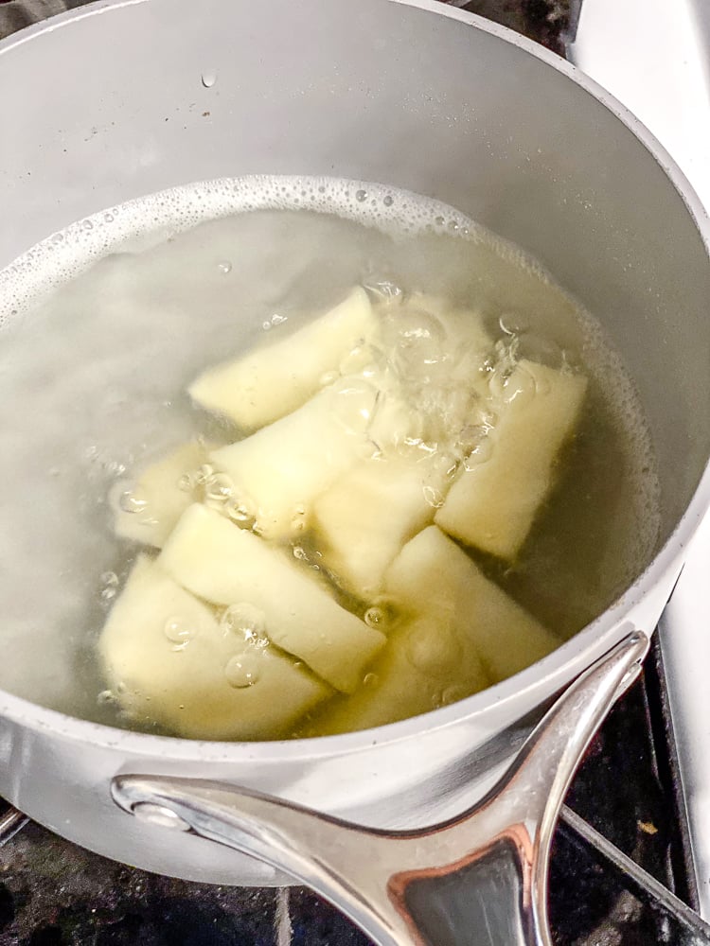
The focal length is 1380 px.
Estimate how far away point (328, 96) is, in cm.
47.7
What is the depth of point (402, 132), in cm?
48.5
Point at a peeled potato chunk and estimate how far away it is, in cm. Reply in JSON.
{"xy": [197, 666], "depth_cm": 38.3}
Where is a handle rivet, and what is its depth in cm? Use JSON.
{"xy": [159, 815], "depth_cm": 30.4}
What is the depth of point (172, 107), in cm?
47.4
